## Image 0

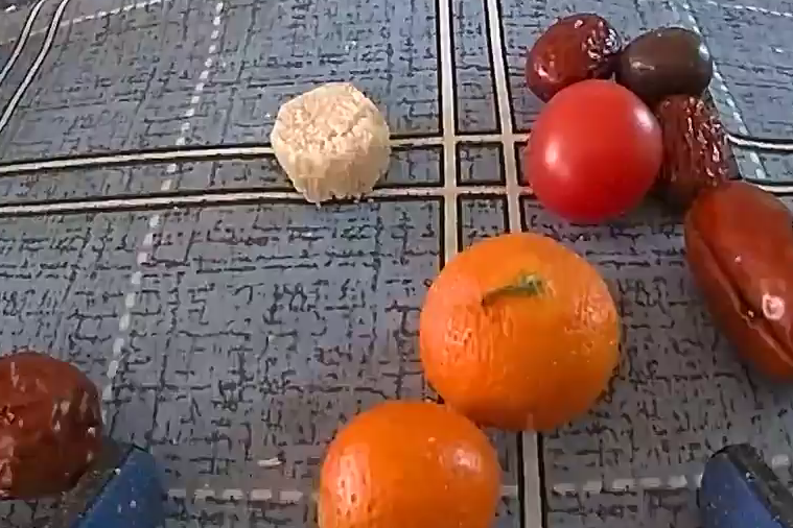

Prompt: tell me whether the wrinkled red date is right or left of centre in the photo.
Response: Left

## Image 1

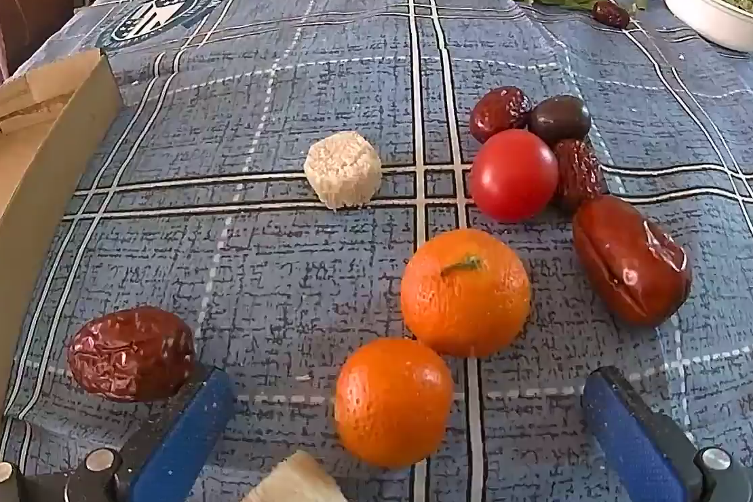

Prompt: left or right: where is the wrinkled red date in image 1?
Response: Left

